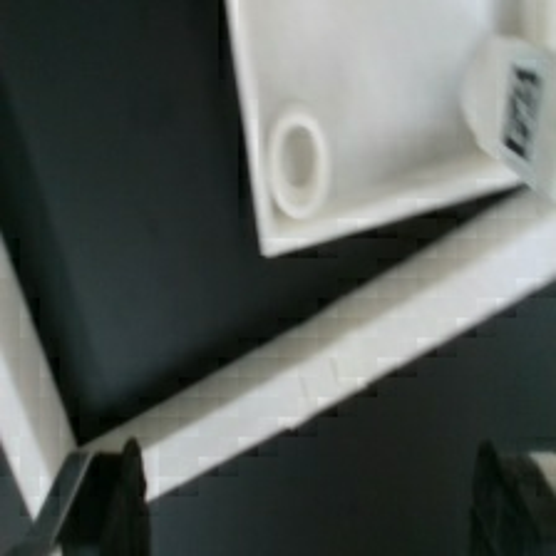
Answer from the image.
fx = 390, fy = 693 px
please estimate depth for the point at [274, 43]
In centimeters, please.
Somewhere near 22.7 cm.

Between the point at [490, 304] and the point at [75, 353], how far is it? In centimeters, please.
Roughly 26.7 cm in a straight line.

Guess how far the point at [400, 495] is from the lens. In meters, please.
0.295 m from the camera.

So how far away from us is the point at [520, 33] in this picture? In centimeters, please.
I'd estimate 22.8 cm.

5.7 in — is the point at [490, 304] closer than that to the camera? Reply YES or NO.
NO

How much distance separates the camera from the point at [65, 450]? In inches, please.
It's roughly 10.6 in from the lens.

